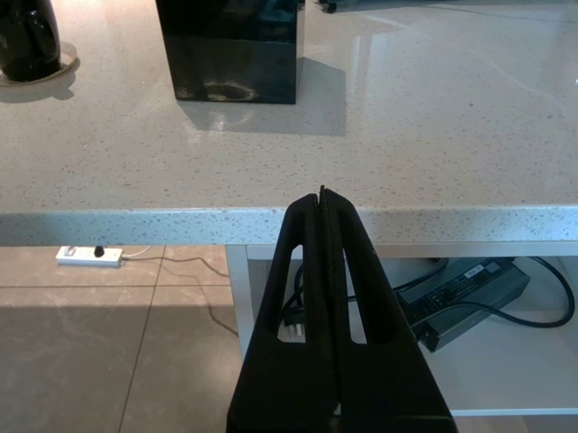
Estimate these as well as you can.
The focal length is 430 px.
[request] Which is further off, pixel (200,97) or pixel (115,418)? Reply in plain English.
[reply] It's pixel (115,418).
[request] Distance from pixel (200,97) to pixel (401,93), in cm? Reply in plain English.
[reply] Looks like 21.1 centimeters.
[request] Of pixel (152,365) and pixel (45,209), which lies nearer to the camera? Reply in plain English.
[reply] I'd say pixel (45,209).
